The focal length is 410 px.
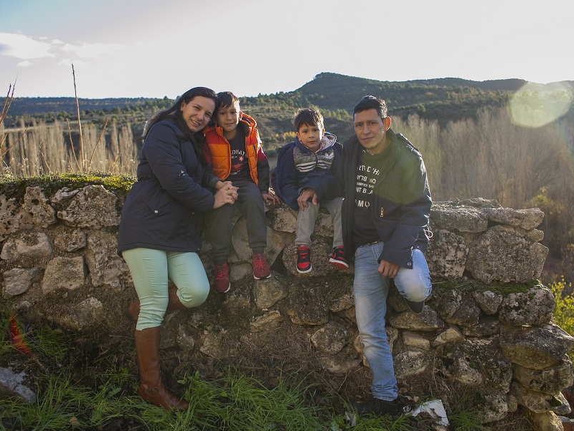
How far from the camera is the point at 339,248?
9.67 ft

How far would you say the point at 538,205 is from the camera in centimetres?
1276

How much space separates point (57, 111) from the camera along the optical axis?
27168 mm

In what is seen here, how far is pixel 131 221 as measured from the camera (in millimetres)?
2551

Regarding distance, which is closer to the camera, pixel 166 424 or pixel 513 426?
pixel 166 424

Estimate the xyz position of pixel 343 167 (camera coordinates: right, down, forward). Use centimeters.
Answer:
(42, -36, 310)

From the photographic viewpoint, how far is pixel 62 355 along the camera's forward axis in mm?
2761

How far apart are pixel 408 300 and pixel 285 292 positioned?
0.91 m

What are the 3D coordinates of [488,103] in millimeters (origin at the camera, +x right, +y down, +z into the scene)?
(12424, -6888, 25431)

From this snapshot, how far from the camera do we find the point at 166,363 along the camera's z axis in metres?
2.87

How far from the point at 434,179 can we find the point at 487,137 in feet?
7.95

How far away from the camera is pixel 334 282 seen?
10.3 feet

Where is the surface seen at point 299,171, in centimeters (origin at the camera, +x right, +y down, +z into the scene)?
(10, -35, 328)

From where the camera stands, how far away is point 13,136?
14.1m

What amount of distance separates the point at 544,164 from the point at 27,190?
1622 centimetres

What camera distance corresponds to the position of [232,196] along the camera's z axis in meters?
2.86

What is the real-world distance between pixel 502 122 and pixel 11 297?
16.5m

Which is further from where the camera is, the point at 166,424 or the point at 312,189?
the point at 312,189

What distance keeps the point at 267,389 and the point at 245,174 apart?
1549 millimetres

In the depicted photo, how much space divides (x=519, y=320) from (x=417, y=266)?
928mm
